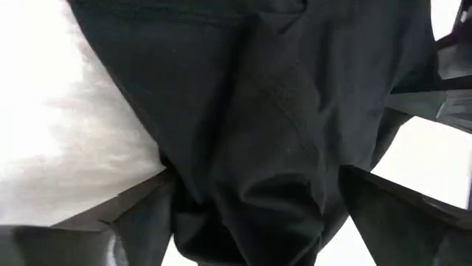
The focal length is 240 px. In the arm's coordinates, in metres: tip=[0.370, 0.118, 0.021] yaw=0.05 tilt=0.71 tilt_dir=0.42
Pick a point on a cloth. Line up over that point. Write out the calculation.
Cloth: pixel (251, 185)
Going straight down, the gripper lands at: (257, 176)
Offset right in the image ≈ -0.002 m
Offset up in the image ≈ -0.004 m
Image right, in the arm's axes = (cos(yaw), sin(yaw)) = (cos(0.05), sin(0.05)) = (0.999, 0.050)
Image up, in the arm's axes = (-sin(yaw), cos(yaw)) = (-0.050, 0.999)
Move = offset right · image right + offset up · image up = -0.002 · (0.999, 0.050) + (-0.004) · (-0.050, 0.999) = (-0.002, -0.004) m
Target = tip + move = (0.370, 0.118) + (-0.002, -0.004) = (0.368, 0.114) m
Length of the move = √((-0.002)² + (-0.004)²) = 0.004 m
Lined up already (within 0.02 m)? 0.004 < 0.02, so yes
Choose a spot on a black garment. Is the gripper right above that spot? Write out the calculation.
Black garment: pixel (243, 214)
Going straight down, the gripper lands at: (257, 176)
Offset right in the image ≈ -0.005 m
Offset up in the image ≈ -0.019 m
Image right, in the arm's axes = (cos(yaw), sin(yaw)) = (cos(0.05), sin(0.05)) = (0.999, 0.050)
Image up, in the arm's axes = (-sin(yaw), cos(yaw)) = (-0.050, 0.999)
Move = offset right · image right + offset up · image up = -0.005 · (0.999, 0.050) + (-0.019) · (-0.050, 0.999) = (-0.004, -0.019) m
Target = tip + move = (0.370, 0.118) + (-0.004, -0.019) = (0.366, 0.099) m
Length of the move = √((-0.004)² + (-0.019)²) = 0.019 m
Lined up (within 0.02 m)? 0.019 < 0.02, so yes
